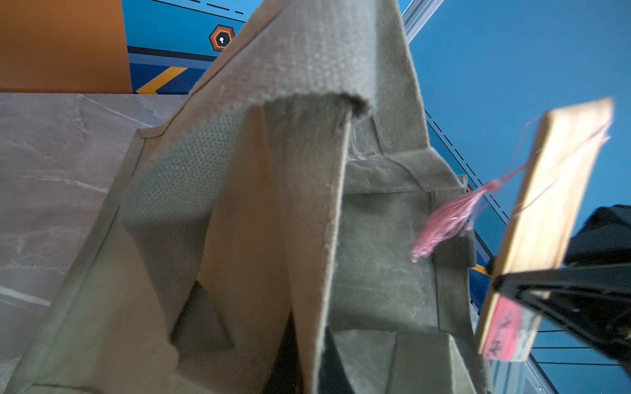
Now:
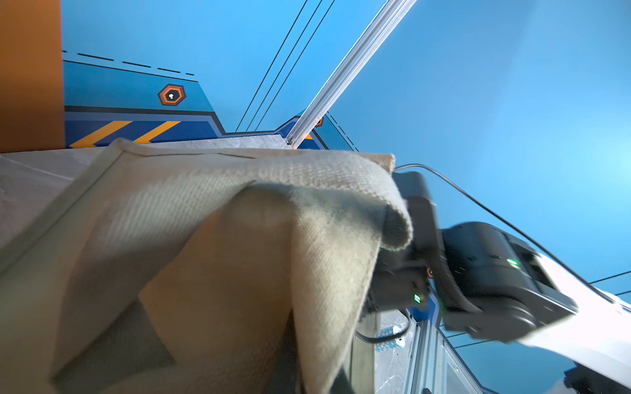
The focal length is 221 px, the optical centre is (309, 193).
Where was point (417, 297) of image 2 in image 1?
moved
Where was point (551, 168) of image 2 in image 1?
out of view
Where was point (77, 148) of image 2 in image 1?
[142, 94]
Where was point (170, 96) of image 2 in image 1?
[220, 39]
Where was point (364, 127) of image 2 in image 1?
[436, 82]
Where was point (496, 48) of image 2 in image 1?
out of view
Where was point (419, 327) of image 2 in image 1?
hidden
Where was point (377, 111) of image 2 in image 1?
[457, 59]
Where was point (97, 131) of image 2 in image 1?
[157, 77]
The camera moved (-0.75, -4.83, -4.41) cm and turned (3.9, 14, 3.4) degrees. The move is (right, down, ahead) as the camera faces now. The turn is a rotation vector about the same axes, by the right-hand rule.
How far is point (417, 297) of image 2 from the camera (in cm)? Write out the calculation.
In image 1: it moved, so can't triangulate
Estimated depth ≈ 20.7 cm
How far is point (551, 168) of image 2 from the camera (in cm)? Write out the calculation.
In image 1: out of view, so can't triangulate
Estimated depth ≈ 49.0 cm
